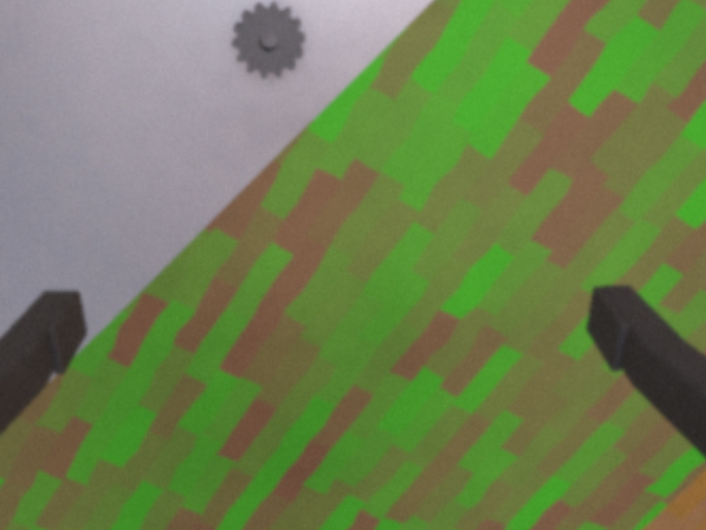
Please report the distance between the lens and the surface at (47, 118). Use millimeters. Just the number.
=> 292
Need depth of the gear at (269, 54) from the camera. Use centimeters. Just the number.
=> 27.4
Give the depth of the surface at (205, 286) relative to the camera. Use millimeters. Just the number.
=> 336
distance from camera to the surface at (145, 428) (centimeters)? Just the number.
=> 37.4
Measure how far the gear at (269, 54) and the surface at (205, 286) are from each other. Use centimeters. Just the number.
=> 12.3
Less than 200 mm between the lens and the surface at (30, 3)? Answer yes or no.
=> no
